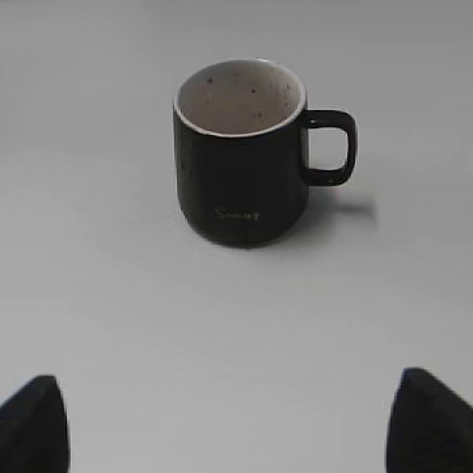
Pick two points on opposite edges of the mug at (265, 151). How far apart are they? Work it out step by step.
True size ≈ 11.4 cm
Opposite edges: (262, 59), (269, 241)
Size in pixels = √((269 − 262)² + (241 − 59)²) = 182 px
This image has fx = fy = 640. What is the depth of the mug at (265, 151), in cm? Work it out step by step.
Depth = focal length × true size / size in pixels = 640 × 11.4 / 182 = 40.1 cm
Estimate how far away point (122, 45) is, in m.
0.570
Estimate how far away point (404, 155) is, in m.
0.474
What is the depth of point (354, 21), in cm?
58.4
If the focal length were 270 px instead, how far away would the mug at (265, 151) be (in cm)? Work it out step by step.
Depth = focal length × true size / size in pixels = 270 × 11.4 / 182 = 16.9 cm
